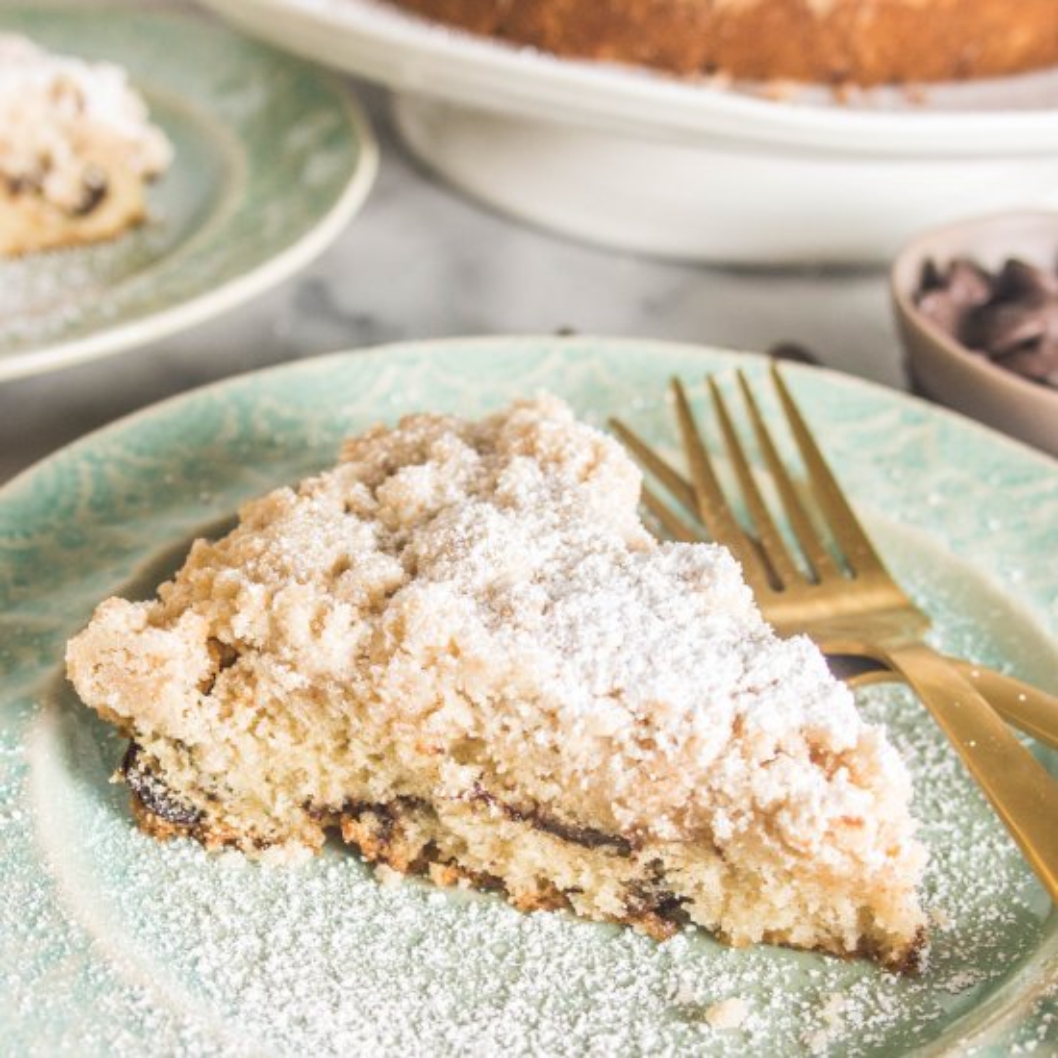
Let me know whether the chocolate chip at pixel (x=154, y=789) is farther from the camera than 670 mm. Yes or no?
No
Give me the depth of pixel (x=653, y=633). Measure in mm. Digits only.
281
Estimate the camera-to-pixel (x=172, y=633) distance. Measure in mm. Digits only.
283
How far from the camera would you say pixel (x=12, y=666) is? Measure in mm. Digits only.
297
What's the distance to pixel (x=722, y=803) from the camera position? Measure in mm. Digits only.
274
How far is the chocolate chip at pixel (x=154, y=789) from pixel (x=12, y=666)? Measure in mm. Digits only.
26
